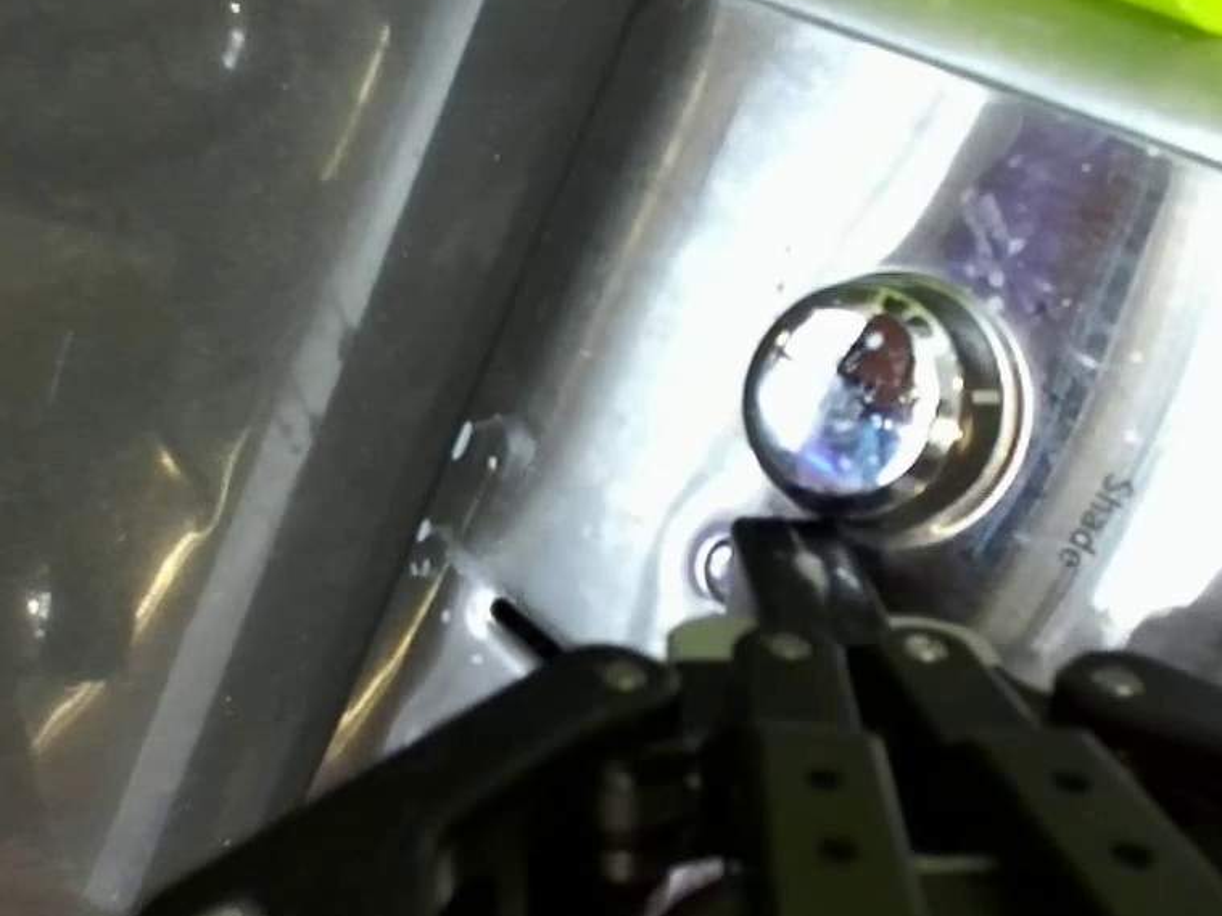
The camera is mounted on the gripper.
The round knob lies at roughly six inches from the camera.
